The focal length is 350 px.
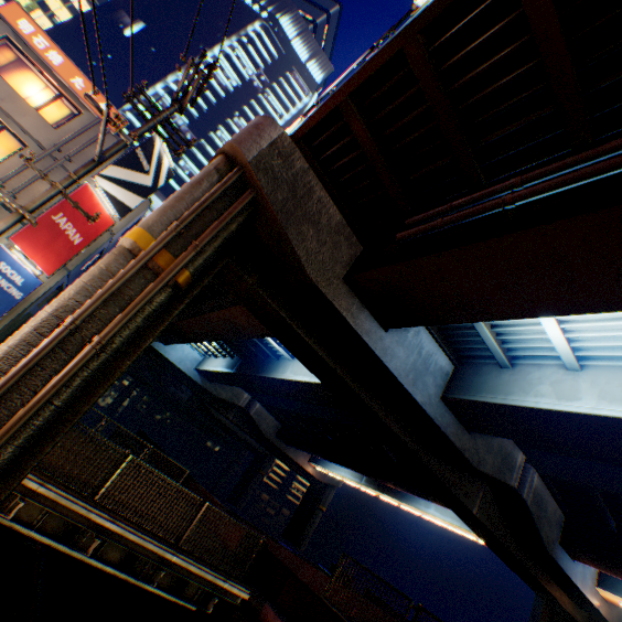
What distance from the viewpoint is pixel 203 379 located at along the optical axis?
108ft

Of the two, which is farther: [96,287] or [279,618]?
[279,618]

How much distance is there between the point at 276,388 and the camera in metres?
22.3

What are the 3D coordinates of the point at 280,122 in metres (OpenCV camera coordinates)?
(-4.84, -30.08, 58.41)

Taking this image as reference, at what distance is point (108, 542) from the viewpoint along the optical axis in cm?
982

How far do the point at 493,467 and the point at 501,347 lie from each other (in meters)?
5.52

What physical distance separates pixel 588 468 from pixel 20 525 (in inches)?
763

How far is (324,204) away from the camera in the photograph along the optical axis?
9396 mm

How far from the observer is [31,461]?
6.51 m

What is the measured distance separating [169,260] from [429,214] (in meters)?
5.72

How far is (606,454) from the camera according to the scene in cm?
907

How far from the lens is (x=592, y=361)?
9059 millimetres

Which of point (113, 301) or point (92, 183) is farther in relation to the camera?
point (92, 183)

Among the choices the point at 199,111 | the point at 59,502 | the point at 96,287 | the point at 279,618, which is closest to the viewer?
the point at 96,287

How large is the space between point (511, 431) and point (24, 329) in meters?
12.6

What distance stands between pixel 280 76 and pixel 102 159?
2420 inches

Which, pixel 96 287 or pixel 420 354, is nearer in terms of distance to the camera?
pixel 96 287

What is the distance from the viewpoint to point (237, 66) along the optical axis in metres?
54.8

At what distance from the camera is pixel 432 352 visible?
37.6 feet

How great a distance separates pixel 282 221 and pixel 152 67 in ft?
172

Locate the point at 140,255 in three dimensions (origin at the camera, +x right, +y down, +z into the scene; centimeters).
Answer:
(-333, -107, 699)

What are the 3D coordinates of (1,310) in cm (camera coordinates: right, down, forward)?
(-1412, 2, 1624)

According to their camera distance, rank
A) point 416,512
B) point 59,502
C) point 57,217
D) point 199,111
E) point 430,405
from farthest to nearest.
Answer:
point 199,111, point 416,512, point 57,217, point 430,405, point 59,502
